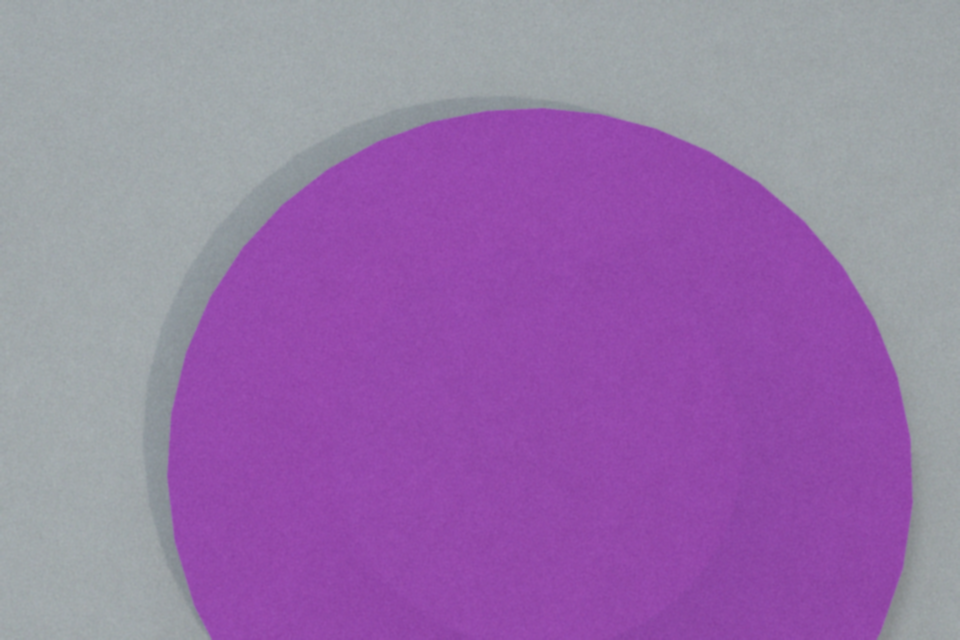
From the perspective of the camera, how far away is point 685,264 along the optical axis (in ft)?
0.970

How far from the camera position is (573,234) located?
0.302 m

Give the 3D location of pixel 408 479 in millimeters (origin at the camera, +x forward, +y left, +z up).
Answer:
(277, 21, -46)

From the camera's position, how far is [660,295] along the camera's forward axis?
297mm

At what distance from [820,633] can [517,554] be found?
3.26 inches

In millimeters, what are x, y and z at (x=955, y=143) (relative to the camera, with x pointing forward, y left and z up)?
(319, -158, 59)

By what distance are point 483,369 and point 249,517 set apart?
7.9cm

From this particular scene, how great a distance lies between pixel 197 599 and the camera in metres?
0.256

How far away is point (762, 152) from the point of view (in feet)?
1.045

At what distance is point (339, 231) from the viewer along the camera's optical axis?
0.972 feet

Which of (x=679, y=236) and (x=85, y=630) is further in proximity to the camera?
(x=679, y=236)

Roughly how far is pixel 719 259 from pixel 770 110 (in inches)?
2.57

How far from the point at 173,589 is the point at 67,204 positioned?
131mm

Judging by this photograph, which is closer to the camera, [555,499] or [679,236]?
[555,499]

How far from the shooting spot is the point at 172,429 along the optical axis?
0.272 m

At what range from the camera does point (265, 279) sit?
11.40 inches
